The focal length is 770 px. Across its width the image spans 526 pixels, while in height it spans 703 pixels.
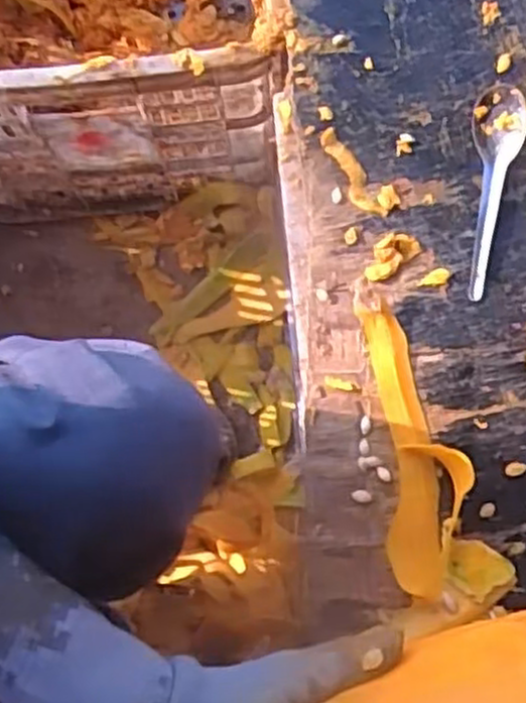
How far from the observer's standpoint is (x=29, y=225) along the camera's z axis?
0.879 m

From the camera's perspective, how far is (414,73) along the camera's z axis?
1.891 feet

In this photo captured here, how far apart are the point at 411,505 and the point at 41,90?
0.425 meters

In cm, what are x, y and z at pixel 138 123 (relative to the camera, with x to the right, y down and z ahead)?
(-11.2, -20.7, 69.0)

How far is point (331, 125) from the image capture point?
566mm

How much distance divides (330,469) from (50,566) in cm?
19.8

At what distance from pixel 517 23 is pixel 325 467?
375 millimetres

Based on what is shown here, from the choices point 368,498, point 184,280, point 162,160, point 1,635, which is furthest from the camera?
point 184,280

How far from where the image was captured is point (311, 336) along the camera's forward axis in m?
0.548

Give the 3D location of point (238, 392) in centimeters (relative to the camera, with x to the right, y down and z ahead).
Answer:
(-2.5, 4.2, 83.3)

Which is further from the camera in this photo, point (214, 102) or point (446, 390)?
point (214, 102)

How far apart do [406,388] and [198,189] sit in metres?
0.421

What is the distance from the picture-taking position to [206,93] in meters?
0.650

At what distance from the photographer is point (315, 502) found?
0.523 m

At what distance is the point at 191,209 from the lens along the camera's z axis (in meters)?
0.870

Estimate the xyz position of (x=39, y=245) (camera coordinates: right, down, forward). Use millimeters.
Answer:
(-251, -122, 880)

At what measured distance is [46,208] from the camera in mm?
868

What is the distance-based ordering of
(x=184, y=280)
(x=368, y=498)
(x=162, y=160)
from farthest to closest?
1. (x=184, y=280)
2. (x=162, y=160)
3. (x=368, y=498)

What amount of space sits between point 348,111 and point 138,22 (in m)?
0.434

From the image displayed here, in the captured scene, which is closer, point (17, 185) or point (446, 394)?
point (446, 394)

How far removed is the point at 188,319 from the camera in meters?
0.858

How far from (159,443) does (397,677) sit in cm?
16.6

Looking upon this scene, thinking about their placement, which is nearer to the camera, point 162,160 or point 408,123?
point 408,123
